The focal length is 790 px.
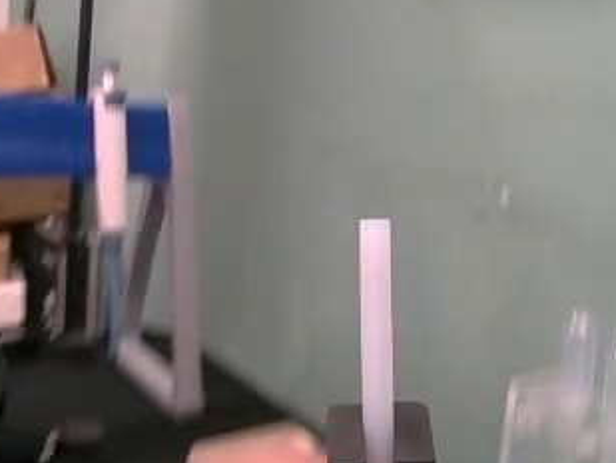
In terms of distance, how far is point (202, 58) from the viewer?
1.439 metres

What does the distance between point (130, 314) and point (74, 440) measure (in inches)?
15.30

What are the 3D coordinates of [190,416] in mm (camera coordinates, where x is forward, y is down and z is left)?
(712, 160, 103)

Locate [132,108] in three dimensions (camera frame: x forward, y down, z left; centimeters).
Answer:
(70.2, -11.1, 15.7)

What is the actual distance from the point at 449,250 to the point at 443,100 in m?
0.180

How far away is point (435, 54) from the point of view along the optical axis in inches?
37.19

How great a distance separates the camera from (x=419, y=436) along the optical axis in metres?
0.162

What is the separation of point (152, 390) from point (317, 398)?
0.477 m

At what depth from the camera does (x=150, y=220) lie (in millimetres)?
771

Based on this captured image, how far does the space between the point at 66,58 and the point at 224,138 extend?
3.047 ft

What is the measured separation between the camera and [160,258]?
62.54 inches

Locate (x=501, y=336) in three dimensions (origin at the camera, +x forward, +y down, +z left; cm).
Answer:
(88.9, 11.6, -21.7)

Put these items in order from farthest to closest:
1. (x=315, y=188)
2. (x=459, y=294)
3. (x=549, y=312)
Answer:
(x=315, y=188), (x=459, y=294), (x=549, y=312)

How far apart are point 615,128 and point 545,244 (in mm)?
146

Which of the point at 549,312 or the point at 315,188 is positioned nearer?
the point at 549,312

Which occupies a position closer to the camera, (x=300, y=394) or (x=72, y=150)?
(x=72, y=150)

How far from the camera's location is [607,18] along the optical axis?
29.46 inches

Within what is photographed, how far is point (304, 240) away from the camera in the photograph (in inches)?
47.13

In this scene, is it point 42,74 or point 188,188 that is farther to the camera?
point 42,74

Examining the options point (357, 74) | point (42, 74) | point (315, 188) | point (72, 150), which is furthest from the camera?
point (42, 74)

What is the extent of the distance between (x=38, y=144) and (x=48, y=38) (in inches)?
67.50

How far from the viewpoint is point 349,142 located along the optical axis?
109.4 cm

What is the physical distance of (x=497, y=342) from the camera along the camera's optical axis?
896 millimetres
